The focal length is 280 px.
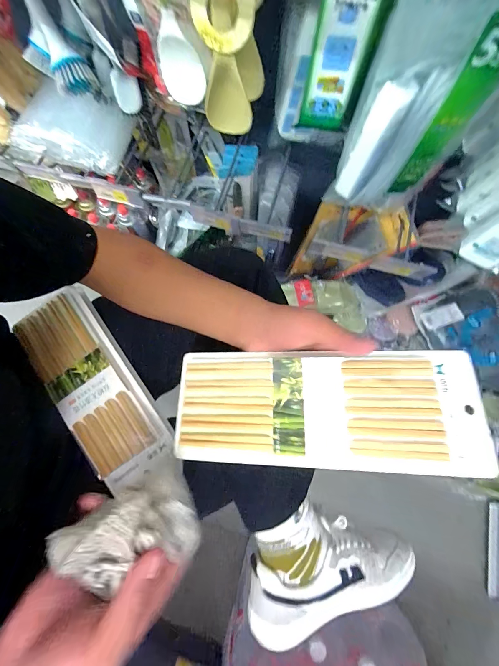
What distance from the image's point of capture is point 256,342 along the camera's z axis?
1.007ft

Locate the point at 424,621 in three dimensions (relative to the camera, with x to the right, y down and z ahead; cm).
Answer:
(54.6, 90.4, 94.5)

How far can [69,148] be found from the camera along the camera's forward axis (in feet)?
1.720

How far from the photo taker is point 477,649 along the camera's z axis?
3.006 ft

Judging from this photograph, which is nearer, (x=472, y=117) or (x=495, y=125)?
(x=472, y=117)

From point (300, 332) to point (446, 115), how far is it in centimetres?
33.9

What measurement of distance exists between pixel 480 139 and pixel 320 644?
938mm

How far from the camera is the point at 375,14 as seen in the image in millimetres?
295

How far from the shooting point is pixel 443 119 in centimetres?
35.7

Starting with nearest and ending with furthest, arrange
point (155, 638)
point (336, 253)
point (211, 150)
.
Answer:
point (336, 253), point (211, 150), point (155, 638)

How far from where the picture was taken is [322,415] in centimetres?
26.9

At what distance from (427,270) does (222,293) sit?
39.1cm

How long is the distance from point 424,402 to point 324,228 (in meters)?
0.488

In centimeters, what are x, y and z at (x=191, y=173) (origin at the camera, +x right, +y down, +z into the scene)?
(-16.2, -44.4, 76.7)

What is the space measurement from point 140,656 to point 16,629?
0.802m

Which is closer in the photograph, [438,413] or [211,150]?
[438,413]

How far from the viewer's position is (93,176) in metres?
0.544

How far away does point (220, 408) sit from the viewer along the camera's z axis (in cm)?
29.0

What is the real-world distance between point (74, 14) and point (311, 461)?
0.741 metres

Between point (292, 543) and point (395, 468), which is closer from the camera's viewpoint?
point (395, 468)

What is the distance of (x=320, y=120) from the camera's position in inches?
16.45

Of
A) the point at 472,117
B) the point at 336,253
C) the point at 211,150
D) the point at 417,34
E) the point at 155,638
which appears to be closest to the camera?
the point at 417,34

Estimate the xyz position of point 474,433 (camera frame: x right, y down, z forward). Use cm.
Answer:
(19.5, 8.7, 25.8)
